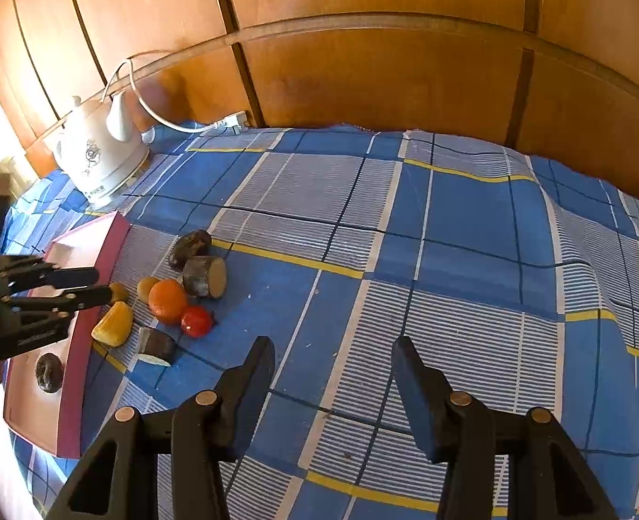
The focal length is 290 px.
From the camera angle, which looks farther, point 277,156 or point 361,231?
point 277,156

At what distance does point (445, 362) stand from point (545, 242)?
0.503 feet

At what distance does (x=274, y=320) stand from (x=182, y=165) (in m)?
0.313

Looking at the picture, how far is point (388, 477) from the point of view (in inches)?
5.47

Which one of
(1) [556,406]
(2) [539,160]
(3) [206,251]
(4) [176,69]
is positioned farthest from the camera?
(4) [176,69]

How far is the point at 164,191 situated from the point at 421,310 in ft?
1.176

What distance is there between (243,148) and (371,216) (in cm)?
23.4

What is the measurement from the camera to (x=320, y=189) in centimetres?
30.3

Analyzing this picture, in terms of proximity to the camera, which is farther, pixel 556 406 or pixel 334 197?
pixel 334 197

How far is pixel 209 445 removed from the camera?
6.1cm

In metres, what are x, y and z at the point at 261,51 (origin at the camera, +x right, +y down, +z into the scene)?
(-0.087, -0.301, 0.329)

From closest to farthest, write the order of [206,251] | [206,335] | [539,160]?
[206,335] → [206,251] → [539,160]

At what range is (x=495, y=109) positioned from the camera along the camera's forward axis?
0.939ft

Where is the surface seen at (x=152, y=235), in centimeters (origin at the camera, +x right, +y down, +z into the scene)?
(-20.3, -3.0, 30.7)

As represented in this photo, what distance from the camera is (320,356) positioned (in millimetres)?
200

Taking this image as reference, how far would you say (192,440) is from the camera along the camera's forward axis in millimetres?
58

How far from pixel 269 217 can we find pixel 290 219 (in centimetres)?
2.3

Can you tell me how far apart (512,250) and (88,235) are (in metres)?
0.531

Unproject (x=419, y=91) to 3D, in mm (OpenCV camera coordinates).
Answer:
(128, -222, 312)

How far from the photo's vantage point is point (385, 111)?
0.356 metres

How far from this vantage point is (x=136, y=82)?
0.413m

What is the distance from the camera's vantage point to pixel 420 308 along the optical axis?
0.680 ft

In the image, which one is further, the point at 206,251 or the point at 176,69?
the point at 176,69
